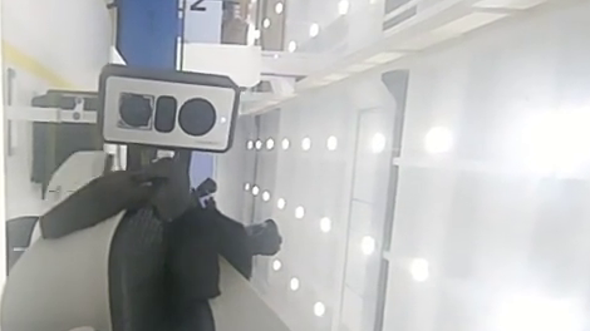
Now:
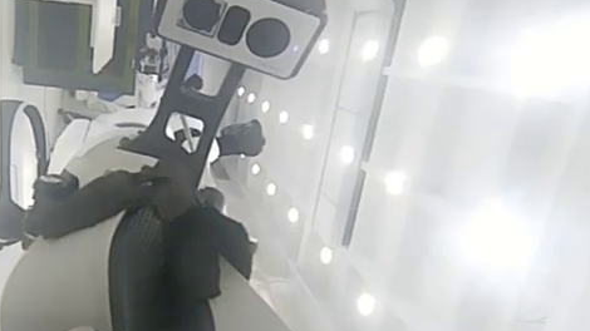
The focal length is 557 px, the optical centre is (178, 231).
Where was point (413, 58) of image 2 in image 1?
[421, 148]
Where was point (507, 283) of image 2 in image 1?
out of view
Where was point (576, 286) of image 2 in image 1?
out of view
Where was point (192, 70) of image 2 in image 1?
hidden
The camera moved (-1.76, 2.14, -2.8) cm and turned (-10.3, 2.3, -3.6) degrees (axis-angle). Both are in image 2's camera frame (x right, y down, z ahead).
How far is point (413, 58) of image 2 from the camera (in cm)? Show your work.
Same point in image 1: (421, 148)
Lens distortion: small
With the camera's turn undone = (421, 148) rotated by (10.3, -2.3, 3.6) degrees = (412, 60)
Disparity in y = 60 - 58 = 2 px, too small to triangulate
Depth: about 586.1 cm
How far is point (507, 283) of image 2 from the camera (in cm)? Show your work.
Same point in image 1: out of view, so can't triangulate
Depth: about 469.7 cm
